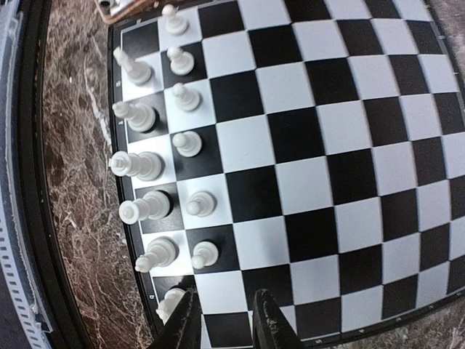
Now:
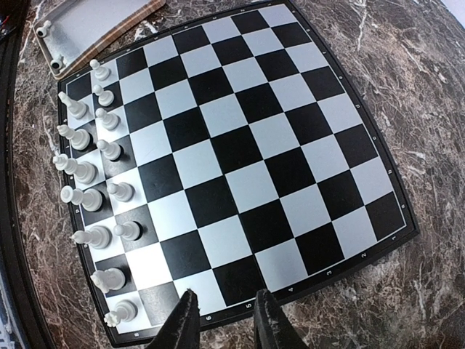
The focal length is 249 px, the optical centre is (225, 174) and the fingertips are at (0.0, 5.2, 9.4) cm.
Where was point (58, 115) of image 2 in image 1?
[108, 75]
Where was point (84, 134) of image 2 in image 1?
[148, 112]
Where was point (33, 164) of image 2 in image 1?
[69, 131]
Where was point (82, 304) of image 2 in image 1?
[126, 306]
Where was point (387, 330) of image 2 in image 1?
out of view
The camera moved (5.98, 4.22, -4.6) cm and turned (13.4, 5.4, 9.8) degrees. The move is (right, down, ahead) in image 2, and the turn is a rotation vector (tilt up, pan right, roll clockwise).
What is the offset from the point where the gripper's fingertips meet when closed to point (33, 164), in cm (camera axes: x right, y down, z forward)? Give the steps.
Match in image 1: (69, 131)
Lens distortion: noticeable, but triangulation still works here
With the camera's turn undone = (69, 131) rotated by (-13.4, -5.4, -9.8) degrees = (34, 220)
Parallax in y = 220 - 164 = 56 px
Pixels from centre = 220 - 174 = 46 px
Depth = (focal length × move down - pixels from centre × move ahead) / parallax = (249 × 4.22 - 46 × (-4.6)) / 56 = (1050.78 - (-211.6)) / 56 = 1262.38 / 56 = 22.5 cm
Right of the camera ≈ -21.9 cm
Down from the camera ≈ -1.2 cm
From the fingertips = (right, down, depth) - fingertips = (-21.9, -1.2, 22.5) - (0.0, 5.2, 9.4) = (-21.9, -6.4, 13.1) cm
Would the fingertips close on that exact spot? no
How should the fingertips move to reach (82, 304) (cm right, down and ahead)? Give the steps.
Match in image 1: (126, 306)
Lens distortion: noticeable, but triangulation still works here
With the camera's turn undone = (126, 306) rotated by (-13.4, -5.4, -9.8) degrees = (111, 424)
Parallax in y = 424 - 304 = 120 px
Pixels from centre = 424 - 174 = 250 px
Depth = (focal length × move down - pixels from centre × move ahead) / parallax = (249 × 4.22 - 250 × (-4.6)) / 120 = (1050.78 - (-1150)) / 120 = 2200.78 / 120 = 18.3 cm
Right of the camera ≈ -13.3 cm
Down from the camera ≈ 12.0 cm
From the fingertips = (right, down, depth) - fingertips = (-13.3, 12.0, 18.3) - (0.0, 5.2, 9.4) = (-13.3, 6.8, 8.9) cm
Would the fingertips close on that exact spot? no
